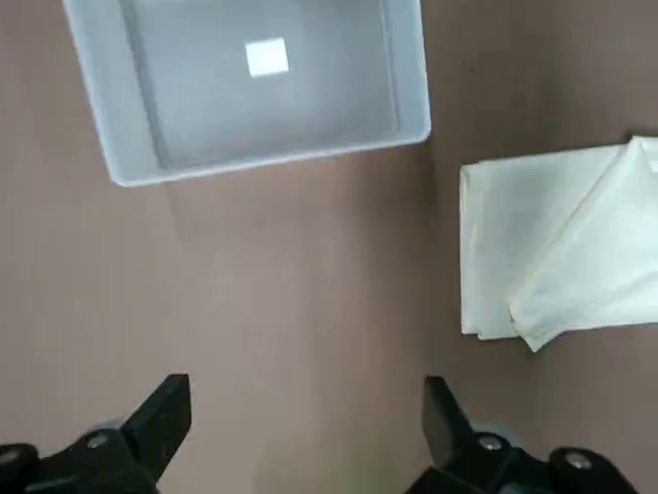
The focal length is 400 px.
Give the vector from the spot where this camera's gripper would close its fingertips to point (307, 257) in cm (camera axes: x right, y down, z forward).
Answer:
(-2.2, -4.4, 36.7)

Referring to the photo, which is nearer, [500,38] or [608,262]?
[500,38]

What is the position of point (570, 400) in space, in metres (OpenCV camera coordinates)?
(0.353, 0.218, 0.583)

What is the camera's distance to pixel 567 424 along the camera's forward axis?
0.59 meters

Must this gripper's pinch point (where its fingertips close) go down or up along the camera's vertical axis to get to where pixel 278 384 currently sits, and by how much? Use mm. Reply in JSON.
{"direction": "down", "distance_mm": 135}

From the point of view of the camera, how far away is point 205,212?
0.51 metres

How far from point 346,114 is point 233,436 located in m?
0.48

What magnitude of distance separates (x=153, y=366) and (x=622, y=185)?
66.4cm

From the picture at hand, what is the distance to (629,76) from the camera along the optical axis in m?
0.48

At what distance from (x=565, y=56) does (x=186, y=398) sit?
0.55 m

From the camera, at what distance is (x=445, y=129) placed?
491 mm

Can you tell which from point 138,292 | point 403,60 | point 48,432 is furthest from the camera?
point 48,432

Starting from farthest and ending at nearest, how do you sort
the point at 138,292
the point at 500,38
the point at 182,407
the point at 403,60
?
1. the point at 138,292
2. the point at 500,38
3. the point at 403,60
4. the point at 182,407

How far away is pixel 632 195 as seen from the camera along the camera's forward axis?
19.79 inches

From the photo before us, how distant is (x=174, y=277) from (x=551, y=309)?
509 millimetres

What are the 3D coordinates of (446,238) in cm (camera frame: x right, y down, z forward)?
(15.2, -1.9, 52.2)

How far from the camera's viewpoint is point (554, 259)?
52.6 cm

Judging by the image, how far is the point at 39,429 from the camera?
56.7cm

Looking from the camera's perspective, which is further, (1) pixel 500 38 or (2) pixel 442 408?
(1) pixel 500 38

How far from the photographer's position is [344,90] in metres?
0.48

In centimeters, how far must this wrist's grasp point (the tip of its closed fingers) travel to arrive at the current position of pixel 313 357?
41.1

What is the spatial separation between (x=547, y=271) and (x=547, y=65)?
0.26 m

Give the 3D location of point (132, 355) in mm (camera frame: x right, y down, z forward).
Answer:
(-274, 142, 546)

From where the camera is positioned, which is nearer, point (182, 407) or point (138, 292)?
point (182, 407)

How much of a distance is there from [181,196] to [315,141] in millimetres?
181

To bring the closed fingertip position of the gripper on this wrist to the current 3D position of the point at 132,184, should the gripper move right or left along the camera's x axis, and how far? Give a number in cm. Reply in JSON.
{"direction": "left", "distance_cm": 19.1}

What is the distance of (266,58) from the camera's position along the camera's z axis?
46.9 cm
